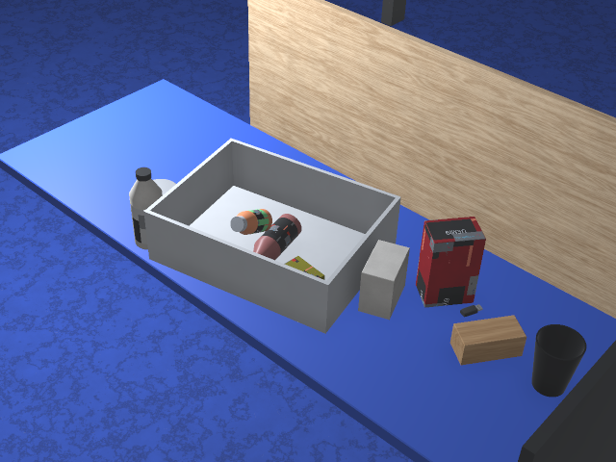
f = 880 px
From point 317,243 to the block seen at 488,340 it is 43 centimetres.
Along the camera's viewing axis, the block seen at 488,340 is 153 centimetres out.
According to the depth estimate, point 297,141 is 257 centimetres from the camera.
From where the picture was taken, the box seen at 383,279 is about 158 centimetres away.
